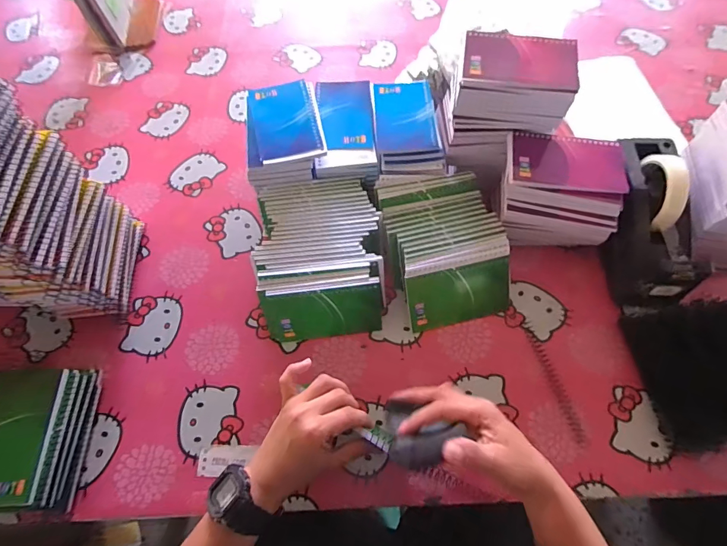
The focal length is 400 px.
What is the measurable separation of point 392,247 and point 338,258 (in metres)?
0.078

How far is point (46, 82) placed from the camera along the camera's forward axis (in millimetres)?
730

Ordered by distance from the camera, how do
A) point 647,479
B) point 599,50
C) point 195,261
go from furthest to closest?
point 599,50 → point 195,261 → point 647,479

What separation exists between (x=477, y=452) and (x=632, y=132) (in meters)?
0.596

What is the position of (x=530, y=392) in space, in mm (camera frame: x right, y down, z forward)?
(197, 140, 470)

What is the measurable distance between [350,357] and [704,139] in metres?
0.514

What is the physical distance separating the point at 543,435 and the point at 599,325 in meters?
0.155

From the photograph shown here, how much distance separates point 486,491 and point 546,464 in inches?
5.04

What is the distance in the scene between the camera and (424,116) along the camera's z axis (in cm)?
54.2

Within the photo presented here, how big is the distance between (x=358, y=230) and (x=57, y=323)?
1.351 ft

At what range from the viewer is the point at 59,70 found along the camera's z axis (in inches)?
29.40

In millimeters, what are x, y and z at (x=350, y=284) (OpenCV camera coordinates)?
(-15, 13, 462)

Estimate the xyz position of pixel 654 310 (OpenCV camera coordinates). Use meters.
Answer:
(0.357, 0.046, 0.490)

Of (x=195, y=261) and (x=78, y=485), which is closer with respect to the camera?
(x=78, y=485)

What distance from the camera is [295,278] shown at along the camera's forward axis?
466 millimetres

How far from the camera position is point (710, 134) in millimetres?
478

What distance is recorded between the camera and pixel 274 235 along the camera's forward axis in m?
0.490

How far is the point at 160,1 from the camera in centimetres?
82.0

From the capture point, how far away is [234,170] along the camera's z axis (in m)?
0.629

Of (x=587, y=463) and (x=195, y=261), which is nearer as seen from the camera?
(x=587, y=463)

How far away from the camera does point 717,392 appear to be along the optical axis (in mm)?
443

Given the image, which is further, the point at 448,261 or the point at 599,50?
the point at 599,50

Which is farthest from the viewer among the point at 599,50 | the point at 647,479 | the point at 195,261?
the point at 599,50
